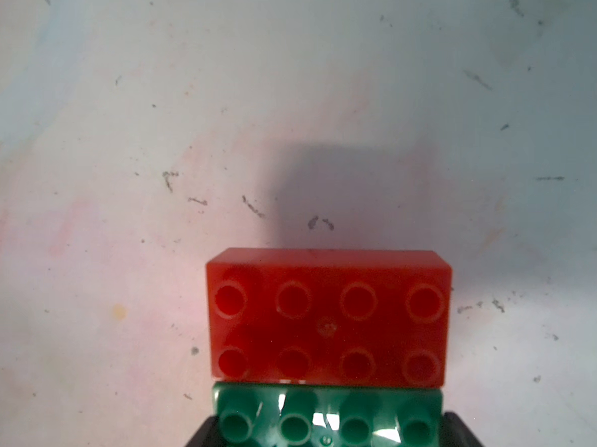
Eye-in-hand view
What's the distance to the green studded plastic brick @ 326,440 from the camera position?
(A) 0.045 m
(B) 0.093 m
B
